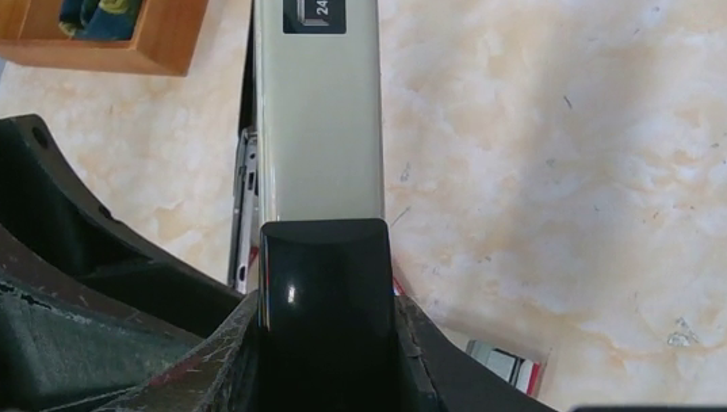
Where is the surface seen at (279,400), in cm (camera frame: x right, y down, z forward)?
(-1.6, 3.7, 11.0)

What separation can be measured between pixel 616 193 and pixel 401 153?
116 mm

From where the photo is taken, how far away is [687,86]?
0.261m

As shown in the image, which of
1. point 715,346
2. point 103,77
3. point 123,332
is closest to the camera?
point 123,332

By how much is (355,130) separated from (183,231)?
0.319 meters

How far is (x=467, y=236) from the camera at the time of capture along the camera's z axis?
0.300 meters

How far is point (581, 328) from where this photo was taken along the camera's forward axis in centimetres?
26.2

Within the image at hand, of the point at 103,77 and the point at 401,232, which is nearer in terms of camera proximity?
the point at 401,232

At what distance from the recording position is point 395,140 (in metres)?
0.334

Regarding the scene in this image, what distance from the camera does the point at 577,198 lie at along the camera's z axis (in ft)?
0.903

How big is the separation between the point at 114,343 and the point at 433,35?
0.839ft

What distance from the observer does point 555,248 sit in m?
0.275

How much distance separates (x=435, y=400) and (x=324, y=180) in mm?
51

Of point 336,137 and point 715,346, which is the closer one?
point 336,137

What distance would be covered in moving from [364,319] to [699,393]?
0.189 metres

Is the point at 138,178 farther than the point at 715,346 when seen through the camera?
Yes

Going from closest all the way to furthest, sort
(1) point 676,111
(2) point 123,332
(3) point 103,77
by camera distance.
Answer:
(2) point 123,332 → (1) point 676,111 → (3) point 103,77

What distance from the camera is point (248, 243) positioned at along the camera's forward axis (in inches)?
14.01

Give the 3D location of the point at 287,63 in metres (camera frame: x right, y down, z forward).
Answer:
(-0.015, -0.029, 0.118)

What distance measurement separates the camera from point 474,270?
29.4cm

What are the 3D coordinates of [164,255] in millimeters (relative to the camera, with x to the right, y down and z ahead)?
(-64, 16, 187)

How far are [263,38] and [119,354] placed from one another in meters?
0.084

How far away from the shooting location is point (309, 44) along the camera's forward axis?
0.392 feet
